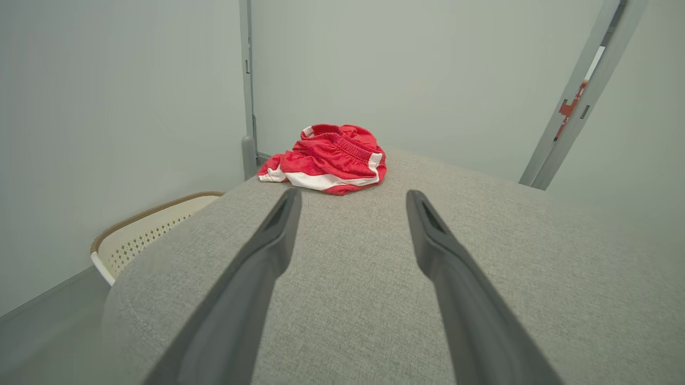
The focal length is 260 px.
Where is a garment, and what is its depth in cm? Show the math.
Pixel: (329, 159)
Endpoints: (269, 158), (384, 160)
Apparent span = sqrt((384 - 269)^2 + (160 - 158)^2) = 115 px
Actual span ≈ 18.3 cm
Distance = focal length * actual span / apparent span = 260 * 18.3 / 115 = 41.4 cm
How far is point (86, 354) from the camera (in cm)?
47.8
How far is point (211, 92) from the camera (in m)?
0.642
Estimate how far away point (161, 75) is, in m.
0.526
